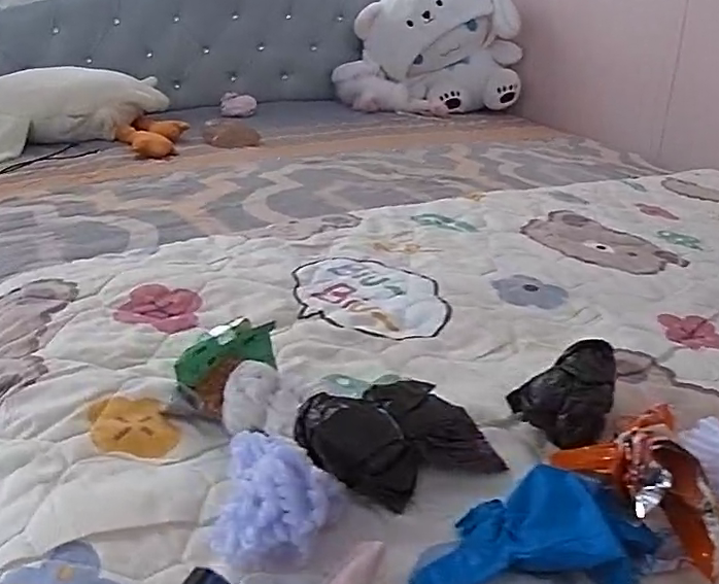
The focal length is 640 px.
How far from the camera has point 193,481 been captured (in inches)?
13.46

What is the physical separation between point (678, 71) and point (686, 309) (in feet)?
4.610

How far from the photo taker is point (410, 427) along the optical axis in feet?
1.219

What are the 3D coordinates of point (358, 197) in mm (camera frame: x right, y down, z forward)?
(-4, -160, 1068)

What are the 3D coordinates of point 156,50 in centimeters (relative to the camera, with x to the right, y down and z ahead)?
(-68.3, -79.1, 189.2)

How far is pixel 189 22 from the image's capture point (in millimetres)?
1921

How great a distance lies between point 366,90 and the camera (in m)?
2.143

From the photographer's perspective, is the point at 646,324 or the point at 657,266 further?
the point at 657,266

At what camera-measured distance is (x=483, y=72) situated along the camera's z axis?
217.8 cm

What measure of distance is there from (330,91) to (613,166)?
44.22 inches

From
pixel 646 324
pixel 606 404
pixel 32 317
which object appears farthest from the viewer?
pixel 646 324

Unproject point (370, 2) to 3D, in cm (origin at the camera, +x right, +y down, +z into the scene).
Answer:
(-0.4, -109.9, 223.3)

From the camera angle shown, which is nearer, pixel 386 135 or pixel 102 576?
pixel 102 576

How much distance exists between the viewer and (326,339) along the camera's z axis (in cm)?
53.5

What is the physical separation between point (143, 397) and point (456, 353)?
0.831ft

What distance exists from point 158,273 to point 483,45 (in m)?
1.881

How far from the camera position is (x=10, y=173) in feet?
4.195

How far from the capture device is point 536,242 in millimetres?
820

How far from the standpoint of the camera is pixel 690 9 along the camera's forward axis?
1.609 meters

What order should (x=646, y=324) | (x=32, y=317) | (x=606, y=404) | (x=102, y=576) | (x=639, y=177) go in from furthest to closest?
(x=639, y=177), (x=646, y=324), (x=32, y=317), (x=606, y=404), (x=102, y=576)

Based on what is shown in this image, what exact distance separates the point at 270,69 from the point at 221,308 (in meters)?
1.766

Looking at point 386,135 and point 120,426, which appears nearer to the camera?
point 120,426

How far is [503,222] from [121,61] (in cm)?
150.2
